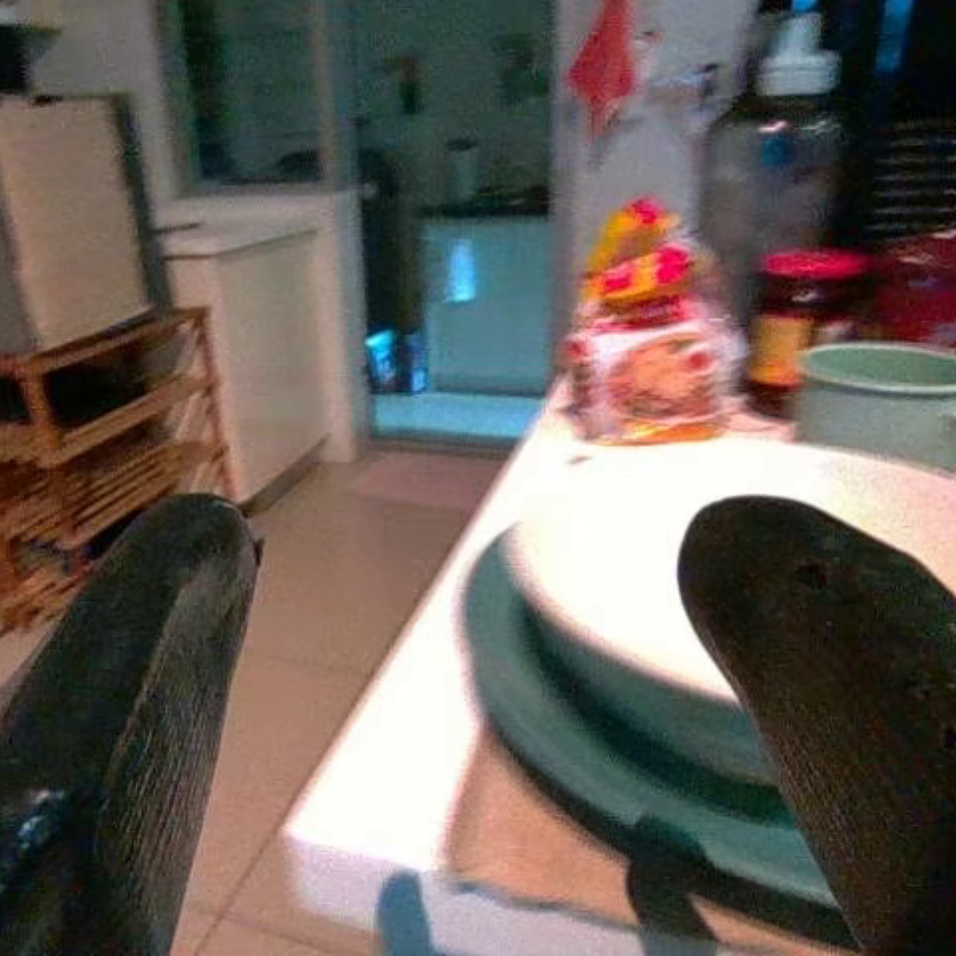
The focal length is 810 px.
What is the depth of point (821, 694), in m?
0.077
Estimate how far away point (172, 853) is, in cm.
7.1
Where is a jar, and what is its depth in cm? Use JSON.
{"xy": [813, 299], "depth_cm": 50.9}
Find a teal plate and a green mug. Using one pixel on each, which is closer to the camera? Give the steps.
Teal plate: at (618, 775), depth ≈ 22.6 cm
Green mug: at (893, 399), depth ≈ 35.7 cm
Comparison: 22.6 < 35.7
Closer: teal plate
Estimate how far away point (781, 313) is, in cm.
51.9
